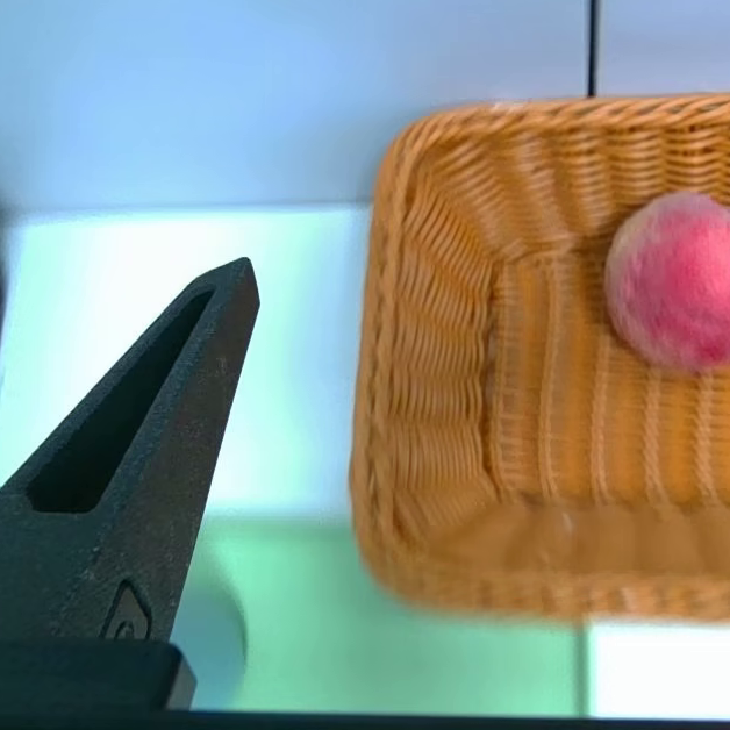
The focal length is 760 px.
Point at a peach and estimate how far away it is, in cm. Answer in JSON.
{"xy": [692, 260], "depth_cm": 28.4}
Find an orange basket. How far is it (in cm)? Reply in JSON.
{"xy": [584, 484], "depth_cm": 33.5}
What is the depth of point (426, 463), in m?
0.303
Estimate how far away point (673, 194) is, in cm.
31.4
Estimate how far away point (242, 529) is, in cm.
36.1
